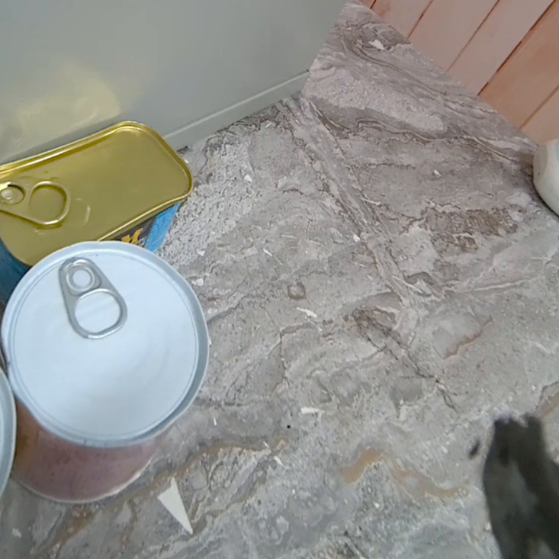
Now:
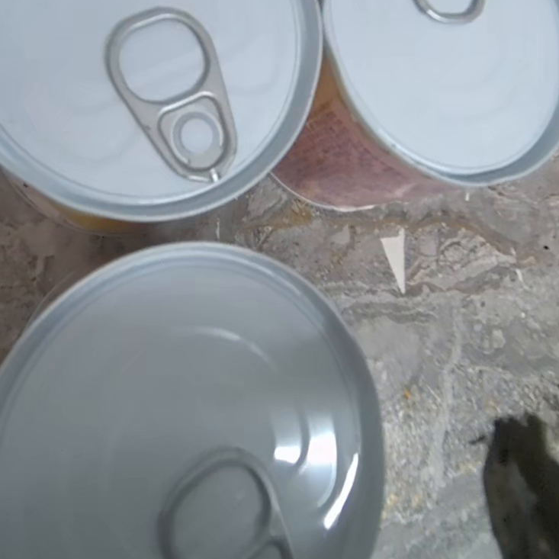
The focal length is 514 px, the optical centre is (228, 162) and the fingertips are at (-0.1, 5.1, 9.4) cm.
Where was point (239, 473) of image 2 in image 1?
out of view
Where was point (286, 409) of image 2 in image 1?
out of view
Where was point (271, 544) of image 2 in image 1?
out of view
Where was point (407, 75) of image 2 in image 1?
[86, 385]
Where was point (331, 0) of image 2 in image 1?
[15, 366]
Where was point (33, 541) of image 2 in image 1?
out of view
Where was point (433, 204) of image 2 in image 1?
[190, 442]
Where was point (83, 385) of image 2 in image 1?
out of view
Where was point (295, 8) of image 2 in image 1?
out of view
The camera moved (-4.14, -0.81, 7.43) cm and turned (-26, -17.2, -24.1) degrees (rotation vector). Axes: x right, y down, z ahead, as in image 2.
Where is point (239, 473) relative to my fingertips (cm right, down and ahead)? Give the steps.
Same point in image 1: out of view, so can't triangulate
Estimated depth: about 9.3 cm
Right of the camera: about 0.2 cm
Down from the camera: about 5.3 cm
From the fingertips = (right, down, depth) - fingertips = (0.2, 5.3, 9.3) - (-0.1, 5.1, 9.4) = (0.3, 0.2, -0.1) cm
Between the fingers? yes
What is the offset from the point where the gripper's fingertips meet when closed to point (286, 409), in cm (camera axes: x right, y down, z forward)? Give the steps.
Same point in image 1: out of view, so can't triangulate
Estimated depth: about 9.7 cm
Right of the camera: about 1.1 cm
Down from the camera: about 4.4 cm
From the fingertips = (right, down, depth) - fingertips = (1.1, 4.4, 9.7) - (-0.1, 5.1, 9.4) = (1.2, -0.7, 0.3) cm
Between the fingers? maybe
